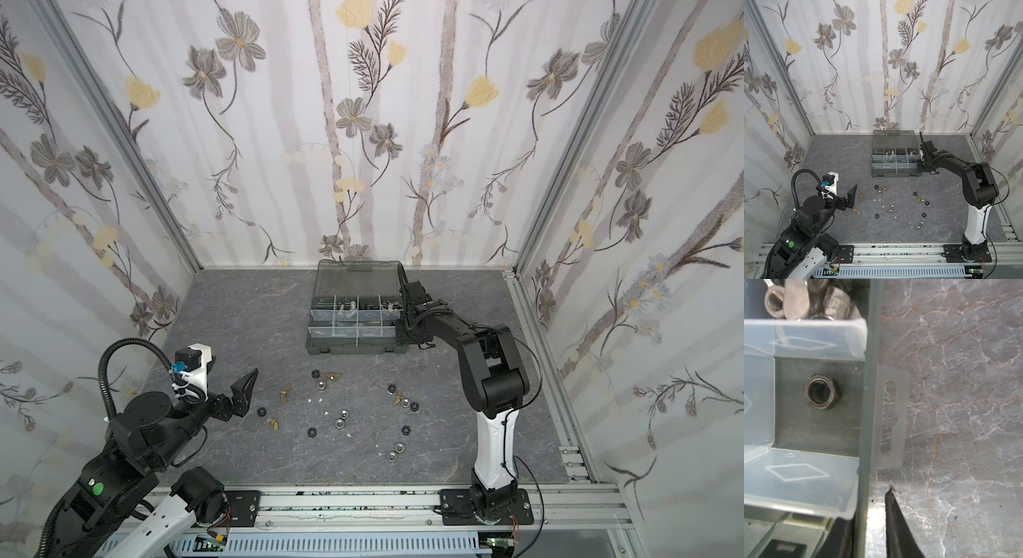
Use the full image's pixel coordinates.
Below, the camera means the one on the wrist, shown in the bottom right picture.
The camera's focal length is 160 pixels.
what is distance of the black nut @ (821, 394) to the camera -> 11 centimetres.
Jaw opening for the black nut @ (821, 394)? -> 2 centimetres.
